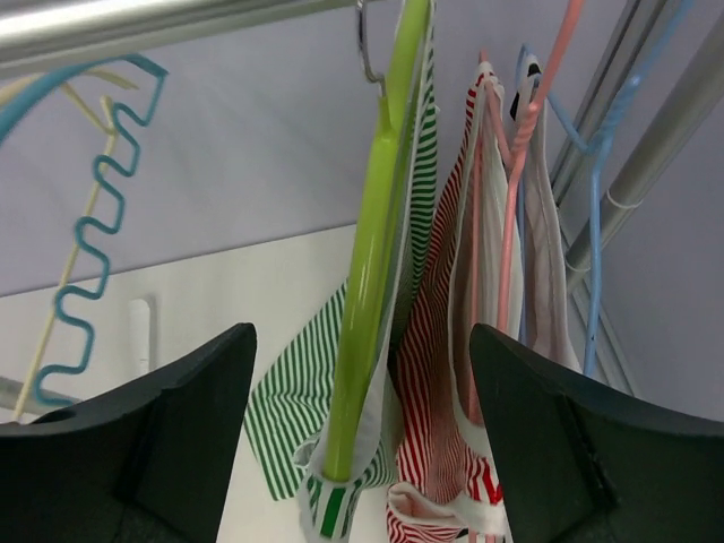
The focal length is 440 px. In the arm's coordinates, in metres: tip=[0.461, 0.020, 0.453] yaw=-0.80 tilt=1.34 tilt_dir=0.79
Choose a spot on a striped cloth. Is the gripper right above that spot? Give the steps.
Striped cloth: at (423, 511)
Where the gripper would land: (368, 356)
Gap right in the picture ≈ 0.021 m
Gap up in the picture ≈ -0.058 m
Picture right, in the arm's axes = (cos(yaw), sin(yaw)) = (cos(-0.80), sin(-0.80)) = (0.697, -0.717)
Picture up, in the arm's axes = (-sin(yaw), cos(yaw)) = (0.717, 0.697)
Move = gap right × picture right + gap up × picture up = 0.021 × (0.697, -0.717) + (-0.058) × (0.717, 0.697) = (-0.027, -0.055) m
New position = tip + move = (0.461, 0.020) + (-0.027, -0.055) = (0.434, -0.035) m
Length of the move = √((-0.027)² + (-0.055)²) = 0.061 m
Lined up (within 0.02 m)? 0.061 ≥ 0.02, so no
